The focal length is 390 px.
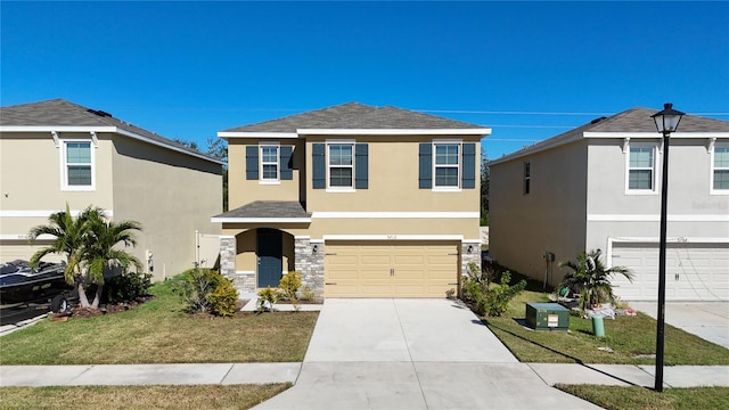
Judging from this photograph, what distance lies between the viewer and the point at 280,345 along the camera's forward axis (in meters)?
8.64

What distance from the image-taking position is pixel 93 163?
1277 cm

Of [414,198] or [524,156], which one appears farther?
[524,156]

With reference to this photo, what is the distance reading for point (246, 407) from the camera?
6.03 meters

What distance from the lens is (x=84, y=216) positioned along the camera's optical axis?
10.9 meters

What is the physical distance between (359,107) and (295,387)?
11139mm

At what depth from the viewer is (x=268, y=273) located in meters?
13.7

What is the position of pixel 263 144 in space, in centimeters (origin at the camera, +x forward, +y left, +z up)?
(1431, 371, 224)

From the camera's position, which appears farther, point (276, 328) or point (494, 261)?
point (494, 261)

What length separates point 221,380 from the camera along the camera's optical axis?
6930mm

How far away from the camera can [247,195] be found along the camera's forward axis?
1442 cm

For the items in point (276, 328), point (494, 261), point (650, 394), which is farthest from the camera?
point (494, 261)

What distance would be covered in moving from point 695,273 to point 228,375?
14731 millimetres

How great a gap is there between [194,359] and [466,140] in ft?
32.9

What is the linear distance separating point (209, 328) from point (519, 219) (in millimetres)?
14236

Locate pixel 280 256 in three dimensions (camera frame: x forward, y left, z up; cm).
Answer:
(1373, 295, -183)

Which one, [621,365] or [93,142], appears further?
[93,142]

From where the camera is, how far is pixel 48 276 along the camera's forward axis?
37.3 ft

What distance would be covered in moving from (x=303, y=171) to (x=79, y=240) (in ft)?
23.2

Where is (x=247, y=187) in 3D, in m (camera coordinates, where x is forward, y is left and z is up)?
(14.42, 4.33, 0.65)

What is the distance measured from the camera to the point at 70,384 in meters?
6.79

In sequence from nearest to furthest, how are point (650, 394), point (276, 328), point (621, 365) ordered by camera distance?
point (650, 394) → point (621, 365) → point (276, 328)

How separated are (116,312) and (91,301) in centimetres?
145
